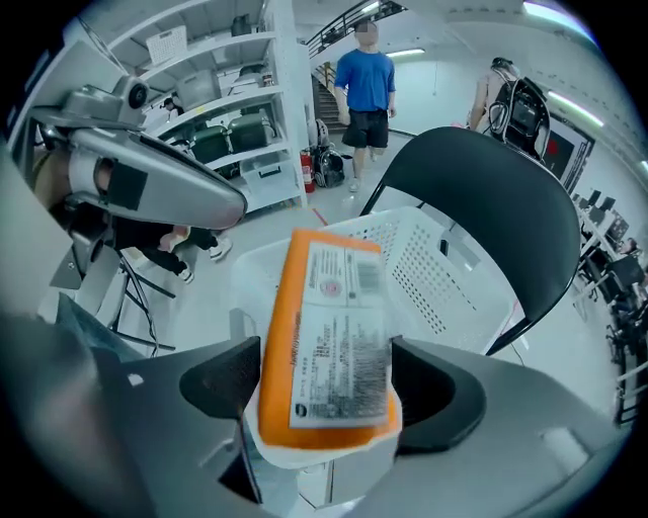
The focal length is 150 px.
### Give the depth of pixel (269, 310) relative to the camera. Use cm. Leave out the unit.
26.2

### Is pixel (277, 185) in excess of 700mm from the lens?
yes

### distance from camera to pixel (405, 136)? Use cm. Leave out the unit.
315.2

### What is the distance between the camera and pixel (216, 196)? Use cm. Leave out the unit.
7.4

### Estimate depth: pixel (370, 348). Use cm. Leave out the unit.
9.3

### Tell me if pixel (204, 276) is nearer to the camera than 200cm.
yes

